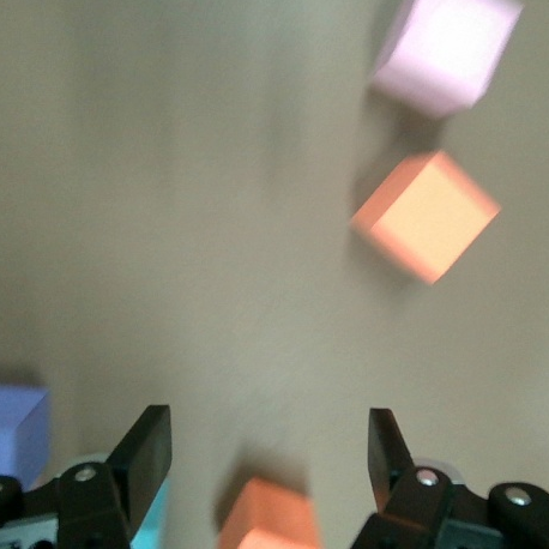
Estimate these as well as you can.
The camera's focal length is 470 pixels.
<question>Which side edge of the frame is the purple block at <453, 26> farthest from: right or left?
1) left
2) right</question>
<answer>1</answer>
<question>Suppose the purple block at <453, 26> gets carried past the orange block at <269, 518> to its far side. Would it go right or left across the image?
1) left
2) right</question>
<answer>1</answer>
